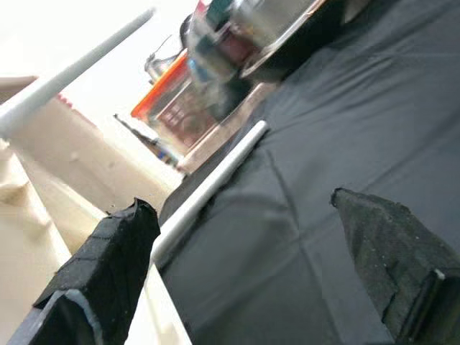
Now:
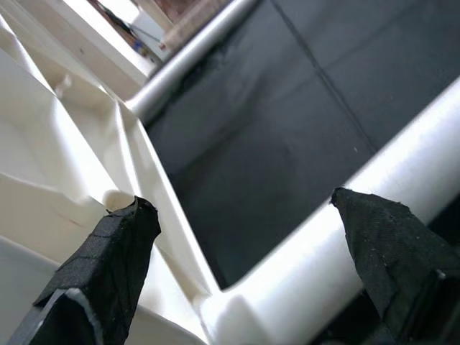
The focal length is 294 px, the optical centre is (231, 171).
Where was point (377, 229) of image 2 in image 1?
on the gripper
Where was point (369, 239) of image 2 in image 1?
on the gripper
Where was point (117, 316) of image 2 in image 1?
on the gripper
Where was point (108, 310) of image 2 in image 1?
on the gripper
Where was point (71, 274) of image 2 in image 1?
on the gripper
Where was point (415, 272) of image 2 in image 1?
on the gripper
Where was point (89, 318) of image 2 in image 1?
on the gripper
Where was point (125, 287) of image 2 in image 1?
on the gripper
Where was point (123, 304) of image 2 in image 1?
on the gripper
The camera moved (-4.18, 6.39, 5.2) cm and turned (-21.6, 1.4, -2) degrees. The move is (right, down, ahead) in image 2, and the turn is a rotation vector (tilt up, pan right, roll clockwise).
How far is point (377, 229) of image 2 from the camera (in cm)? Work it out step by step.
Match in image 1: it moves with the camera, so can't triangulate
Depth by eye ≈ 7.9 cm
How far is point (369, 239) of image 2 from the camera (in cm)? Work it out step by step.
Match in image 1: it moves with the camera, so can't triangulate
Depth by eye ≈ 8.3 cm
